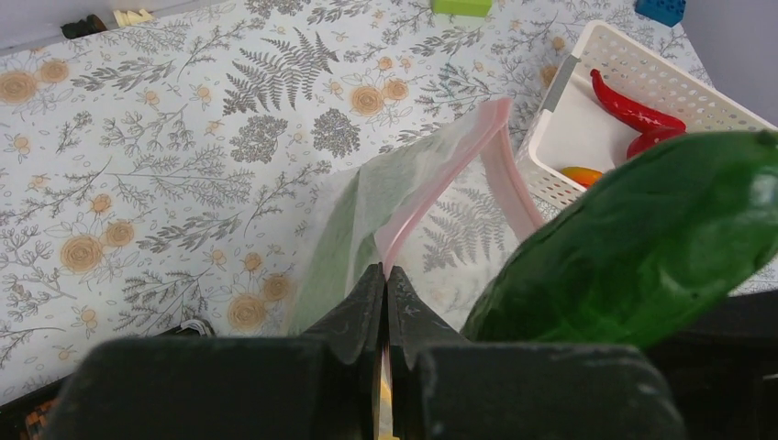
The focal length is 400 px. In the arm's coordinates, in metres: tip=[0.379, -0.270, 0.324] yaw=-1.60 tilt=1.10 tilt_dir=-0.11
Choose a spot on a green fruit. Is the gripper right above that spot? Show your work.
Green fruit: at (644, 254)
Where the gripper would land: (341, 298)
Error right in the picture ≈ 0.052 m
Error up in the picture ≈ 0.000 m
Picture right, in the arm's axes = (cos(yaw), sin(yaw)) = (cos(-1.60), sin(-1.60)) = (-0.029, -1.000)
Picture up, in the arm's axes = (-sin(yaw), cos(yaw)) = (1.000, -0.029)
Move = error right * picture right + error up * picture up = 0.052 * (-0.029, -1.000) + 0.000 * (1.000, -0.029) = (-0.002, -0.052) m
New position = tip + move = (0.379, -0.270) + (-0.002, -0.052) = (0.377, -0.322) m
Distance to move = sqrt((-0.002)^2 + (-0.052)^2) = 0.052 m
Lined up (within 0.02 m)? 0.052 >= 0.02, so no
